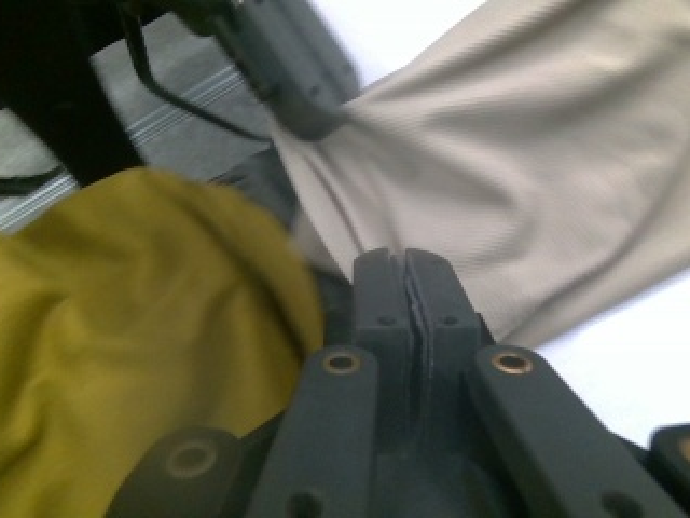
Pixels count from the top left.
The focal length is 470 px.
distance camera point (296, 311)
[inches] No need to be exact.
9 in.
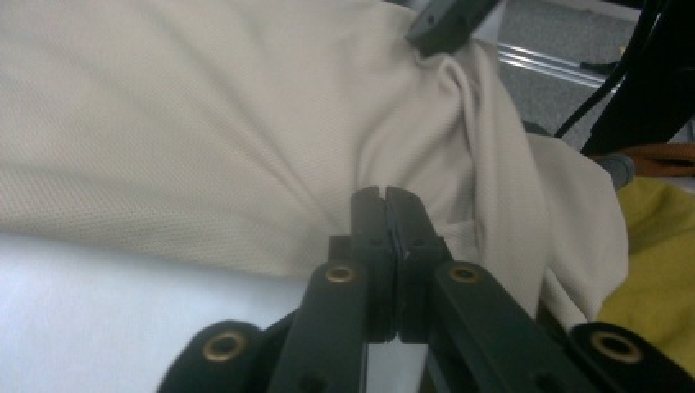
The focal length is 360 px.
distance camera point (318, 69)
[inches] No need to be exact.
5 in.
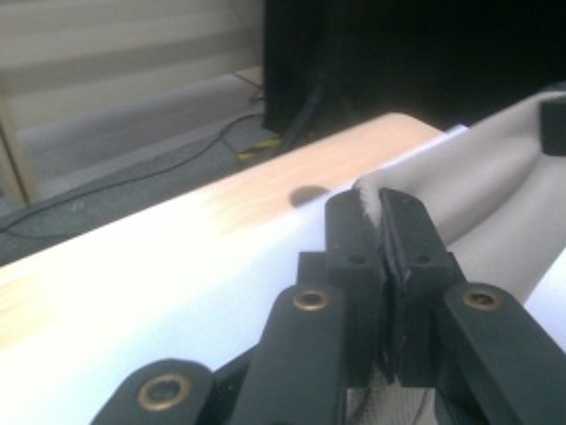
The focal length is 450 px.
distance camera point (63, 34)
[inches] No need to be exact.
52 in.
